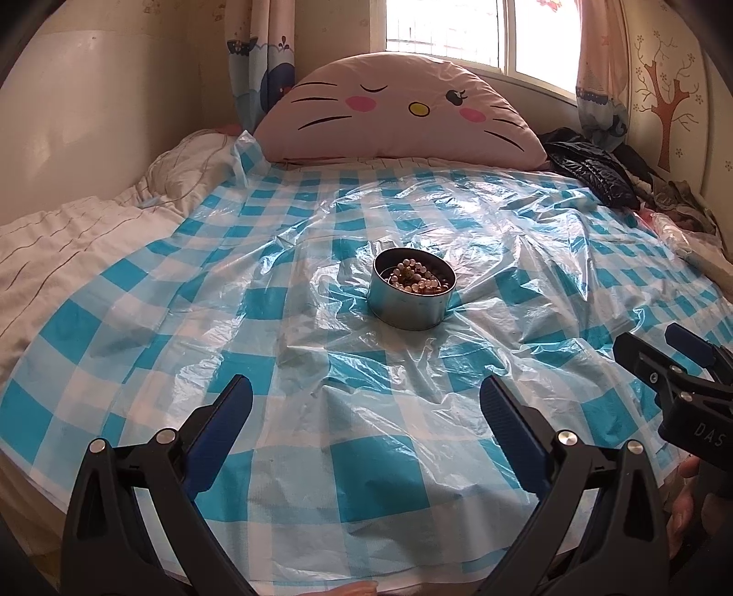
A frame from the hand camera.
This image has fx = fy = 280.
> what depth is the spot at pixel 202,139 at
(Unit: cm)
67.5
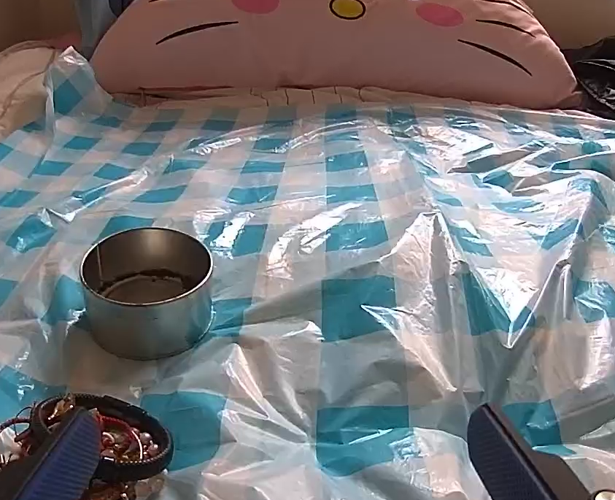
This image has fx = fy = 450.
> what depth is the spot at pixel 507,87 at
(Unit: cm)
84.5
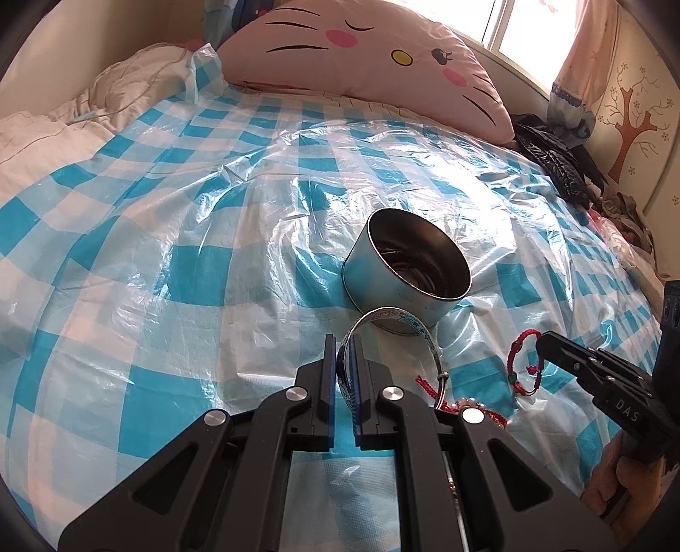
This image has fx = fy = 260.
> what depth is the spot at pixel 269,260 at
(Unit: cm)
19.6
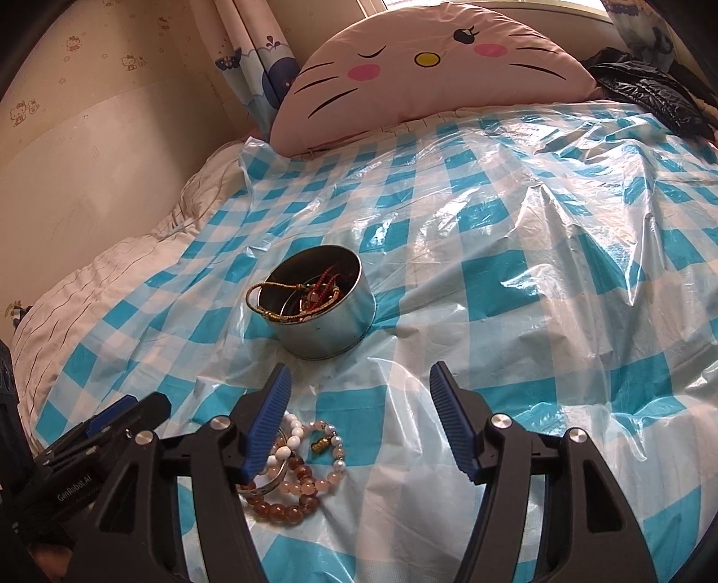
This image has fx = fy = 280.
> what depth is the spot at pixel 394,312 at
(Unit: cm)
23.0
